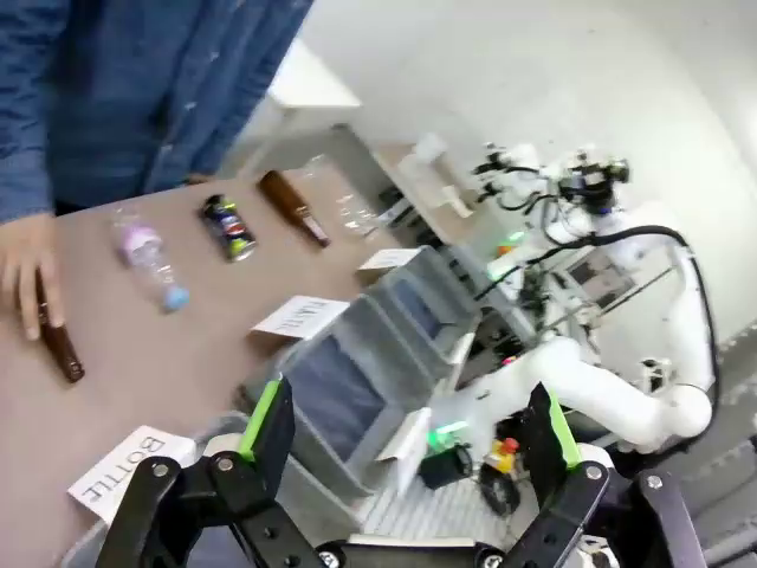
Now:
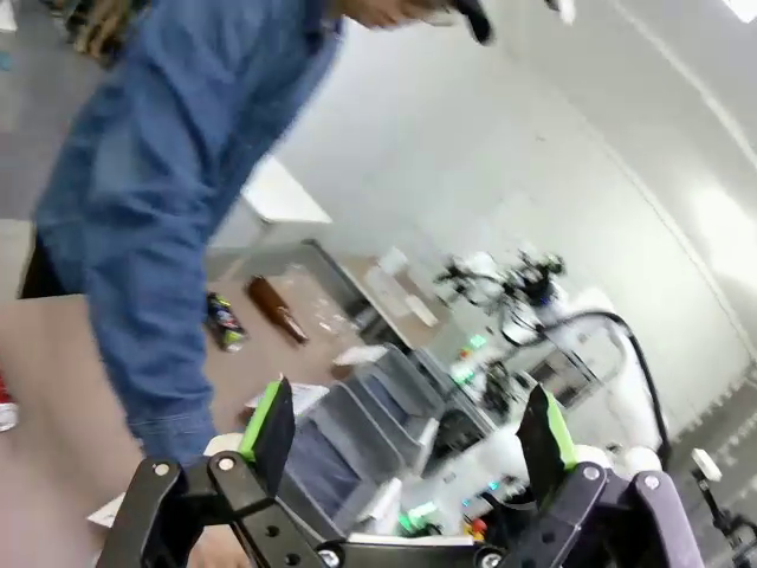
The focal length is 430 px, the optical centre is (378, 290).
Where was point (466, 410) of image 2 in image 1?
[501, 310]
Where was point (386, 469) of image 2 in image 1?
[414, 391]
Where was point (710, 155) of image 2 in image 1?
out of view
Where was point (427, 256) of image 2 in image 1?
[466, 144]
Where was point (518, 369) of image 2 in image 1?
[556, 268]
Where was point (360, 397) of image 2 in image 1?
[386, 309]
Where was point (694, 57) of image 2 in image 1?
out of view
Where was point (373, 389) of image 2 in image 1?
[401, 298]
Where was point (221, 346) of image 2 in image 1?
[227, 256]
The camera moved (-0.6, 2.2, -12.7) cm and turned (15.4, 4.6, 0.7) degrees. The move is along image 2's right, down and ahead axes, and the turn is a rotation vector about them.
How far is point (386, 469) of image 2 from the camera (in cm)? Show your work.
Match in image 1: (414, 391)
Lens distortion: too large to triangulate
Estimated depth ≈ 80.9 cm
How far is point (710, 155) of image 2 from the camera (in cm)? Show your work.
Match in image 1: out of view, so can't triangulate
Estimated depth ≈ 215.4 cm
